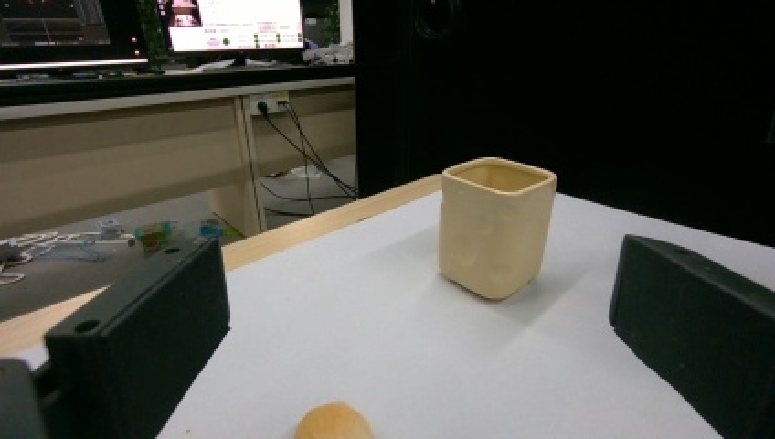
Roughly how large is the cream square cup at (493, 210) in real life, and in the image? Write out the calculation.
Real size ≈ 13.5 cm
Opposite edges: (479, 293), (503, 160)
Size in the image = √((503 - 479)² + (293 - 160)²) = 135 px
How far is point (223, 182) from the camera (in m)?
1.596
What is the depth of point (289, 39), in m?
1.792
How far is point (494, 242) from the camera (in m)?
0.337
